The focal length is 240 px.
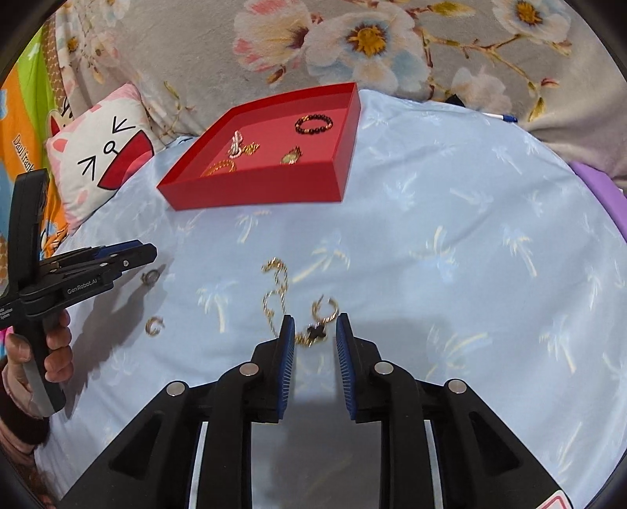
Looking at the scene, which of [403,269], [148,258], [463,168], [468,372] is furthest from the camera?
[463,168]

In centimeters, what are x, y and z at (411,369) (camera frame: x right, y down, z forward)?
(5.5, 6.1, 12.2)

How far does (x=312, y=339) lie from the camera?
0.147 metres

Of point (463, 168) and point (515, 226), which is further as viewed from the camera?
point (463, 168)

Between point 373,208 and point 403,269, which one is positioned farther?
point 373,208

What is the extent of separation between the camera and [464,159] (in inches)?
9.04

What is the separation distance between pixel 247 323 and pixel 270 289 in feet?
0.102

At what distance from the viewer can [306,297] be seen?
168mm

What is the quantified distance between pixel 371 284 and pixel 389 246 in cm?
3.9

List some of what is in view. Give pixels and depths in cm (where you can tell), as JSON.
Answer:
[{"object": "silver ring", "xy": [150, 277]}, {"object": "cartoon-face pillow", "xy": [102, 157]}, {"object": "pen", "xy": [502, 116]}, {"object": "gold chain necklace", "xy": [278, 290]}, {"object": "red tray", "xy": [255, 192], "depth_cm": 23.7}, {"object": "small gold ear cuff", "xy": [155, 326], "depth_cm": 17.4}]

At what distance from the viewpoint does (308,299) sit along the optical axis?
16.7cm

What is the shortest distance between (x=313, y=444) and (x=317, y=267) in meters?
0.125

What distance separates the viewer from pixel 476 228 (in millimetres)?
177

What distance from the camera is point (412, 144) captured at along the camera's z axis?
264 millimetres

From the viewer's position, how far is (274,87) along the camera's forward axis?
0.407 meters

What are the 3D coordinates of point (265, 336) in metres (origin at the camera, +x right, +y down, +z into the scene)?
(-0.033, 0.049, 0.154)

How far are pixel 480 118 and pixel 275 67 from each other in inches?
15.18

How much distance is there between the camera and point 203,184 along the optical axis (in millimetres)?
240
